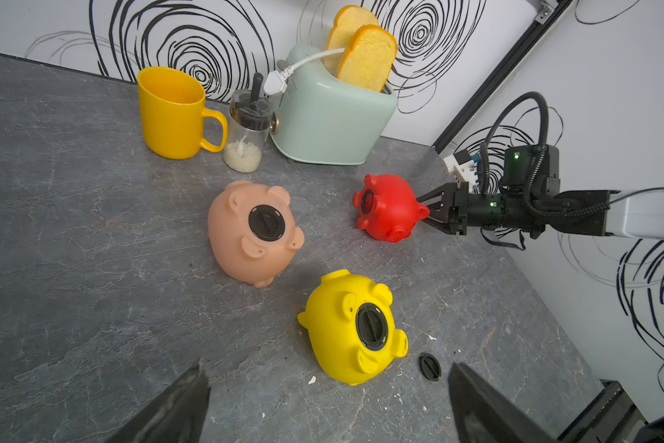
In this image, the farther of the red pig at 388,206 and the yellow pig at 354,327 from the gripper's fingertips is the red pig.
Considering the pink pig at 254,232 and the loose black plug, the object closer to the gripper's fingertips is the pink pig.
